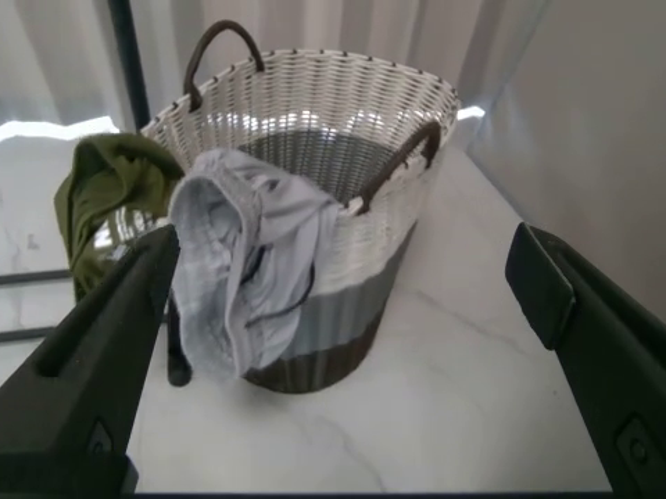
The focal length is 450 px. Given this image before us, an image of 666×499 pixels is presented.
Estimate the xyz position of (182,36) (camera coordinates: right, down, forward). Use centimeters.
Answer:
(-39.3, -55.8, 114.9)

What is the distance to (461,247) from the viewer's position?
1.136m

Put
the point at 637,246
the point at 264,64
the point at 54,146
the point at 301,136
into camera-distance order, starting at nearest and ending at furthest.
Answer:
the point at 264,64 → the point at 301,136 → the point at 637,246 → the point at 54,146

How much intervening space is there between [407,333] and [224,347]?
52.7cm

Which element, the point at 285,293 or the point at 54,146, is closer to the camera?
the point at 285,293

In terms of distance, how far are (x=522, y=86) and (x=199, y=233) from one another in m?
1.154

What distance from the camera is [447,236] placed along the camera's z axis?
1.158 m

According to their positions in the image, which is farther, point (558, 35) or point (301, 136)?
point (558, 35)

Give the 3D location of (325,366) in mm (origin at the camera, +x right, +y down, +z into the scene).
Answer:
(-12, 191, 737)

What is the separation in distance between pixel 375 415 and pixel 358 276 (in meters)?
0.357

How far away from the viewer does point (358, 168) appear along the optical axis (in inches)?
33.86

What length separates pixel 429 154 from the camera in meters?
0.546

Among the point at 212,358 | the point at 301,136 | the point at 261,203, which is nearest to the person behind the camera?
the point at 261,203

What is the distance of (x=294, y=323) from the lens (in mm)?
508

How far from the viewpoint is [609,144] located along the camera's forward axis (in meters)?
1.033

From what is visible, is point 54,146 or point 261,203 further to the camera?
point 54,146

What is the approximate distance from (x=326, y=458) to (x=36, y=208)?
34.80 inches

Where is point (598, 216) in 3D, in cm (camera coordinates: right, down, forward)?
(61.7, -7.6, 106.6)

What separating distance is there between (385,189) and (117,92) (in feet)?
3.338

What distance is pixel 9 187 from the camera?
107.8 cm

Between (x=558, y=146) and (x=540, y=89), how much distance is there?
17.0 centimetres

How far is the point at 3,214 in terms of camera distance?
1016 mm

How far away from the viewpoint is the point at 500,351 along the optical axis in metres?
0.943
